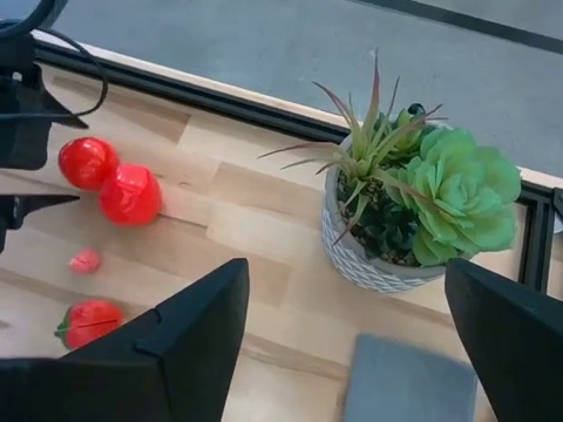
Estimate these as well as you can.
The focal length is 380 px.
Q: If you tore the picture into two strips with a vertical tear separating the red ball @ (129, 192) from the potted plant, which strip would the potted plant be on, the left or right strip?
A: right
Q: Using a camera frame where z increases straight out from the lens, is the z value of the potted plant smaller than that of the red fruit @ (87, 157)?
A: yes
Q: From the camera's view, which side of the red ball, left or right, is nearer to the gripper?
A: right
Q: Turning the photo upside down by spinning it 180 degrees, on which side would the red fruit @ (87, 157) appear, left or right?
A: right
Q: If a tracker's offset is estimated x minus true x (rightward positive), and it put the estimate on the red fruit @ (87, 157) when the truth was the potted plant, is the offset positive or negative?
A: negative
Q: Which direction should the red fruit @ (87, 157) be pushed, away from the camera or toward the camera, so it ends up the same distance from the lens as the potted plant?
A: toward the camera
